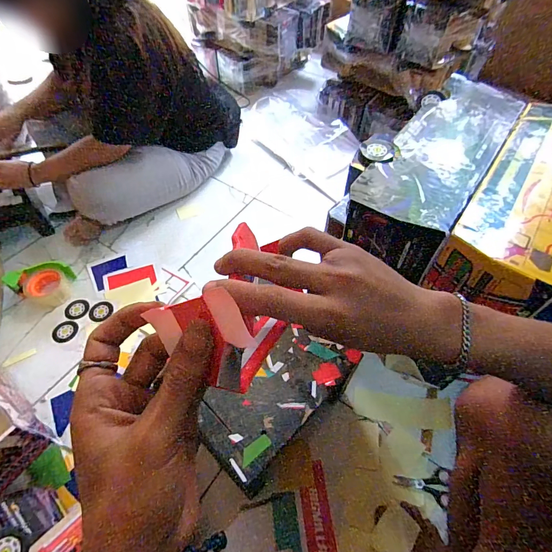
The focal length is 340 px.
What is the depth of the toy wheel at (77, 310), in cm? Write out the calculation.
Edge pixels: (64, 309), (89, 309)
Actual span across the line of sight ≈ 6.1 cm
Span in pixels = 89 - 64 = 25 px
Distance = focal length × actual span / span in pixels = 340 × 6.1 / 25 = 83.0 cm
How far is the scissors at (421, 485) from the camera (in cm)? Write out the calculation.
Edge pixels: (393, 475), (447, 504)
Actual span across the line of sight ≈ 11.6 cm
Span in pixels = √((447 - 393)² + (504 - 475)²) = 61 px
Distance = focal length × actual span / span in pixels = 340 × 11.6 / 61 = 64.7 cm
